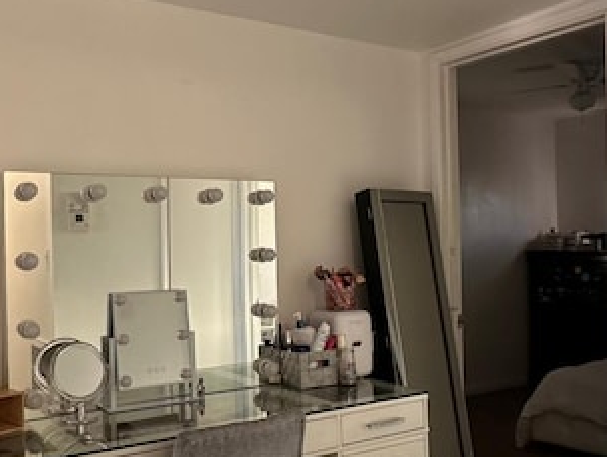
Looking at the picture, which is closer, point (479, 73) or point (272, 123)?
point (272, 123)

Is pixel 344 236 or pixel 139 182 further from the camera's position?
pixel 344 236

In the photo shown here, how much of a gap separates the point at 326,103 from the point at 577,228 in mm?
4108

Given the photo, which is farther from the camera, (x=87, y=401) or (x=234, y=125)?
(x=234, y=125)

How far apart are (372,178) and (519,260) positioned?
3473mm

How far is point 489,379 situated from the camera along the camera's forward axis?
588cm

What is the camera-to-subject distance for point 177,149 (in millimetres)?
2574

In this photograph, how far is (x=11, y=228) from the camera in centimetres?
215

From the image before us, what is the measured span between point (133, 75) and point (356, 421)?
4.96 ft

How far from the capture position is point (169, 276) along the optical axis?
2.47 m

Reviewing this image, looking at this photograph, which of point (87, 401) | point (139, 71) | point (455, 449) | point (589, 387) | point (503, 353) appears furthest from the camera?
point (503, 353)

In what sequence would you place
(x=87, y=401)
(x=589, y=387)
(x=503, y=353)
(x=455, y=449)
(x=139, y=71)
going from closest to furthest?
1. (x=87, y=401)
2. (x=139, y=71)
3. (x=455, y=449)
4. (x=589, y=387)
5. (x=503, y=353)

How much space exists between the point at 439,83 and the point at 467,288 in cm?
287

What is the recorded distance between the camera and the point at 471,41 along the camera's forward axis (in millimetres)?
3105

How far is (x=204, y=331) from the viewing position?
2.56 m

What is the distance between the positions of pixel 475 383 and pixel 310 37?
3.86m

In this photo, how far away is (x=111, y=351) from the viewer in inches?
88.2

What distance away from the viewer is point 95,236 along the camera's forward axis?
2.31 m

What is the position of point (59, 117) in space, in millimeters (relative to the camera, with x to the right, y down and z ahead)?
(-876, -395, 2308)

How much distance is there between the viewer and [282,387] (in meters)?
2.51

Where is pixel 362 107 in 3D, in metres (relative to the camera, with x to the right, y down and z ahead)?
(0.28, -0.57, 3.14)

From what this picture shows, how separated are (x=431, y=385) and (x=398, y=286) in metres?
0.47

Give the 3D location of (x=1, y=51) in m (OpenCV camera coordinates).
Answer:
(-1.04, -0.60, 2.20)
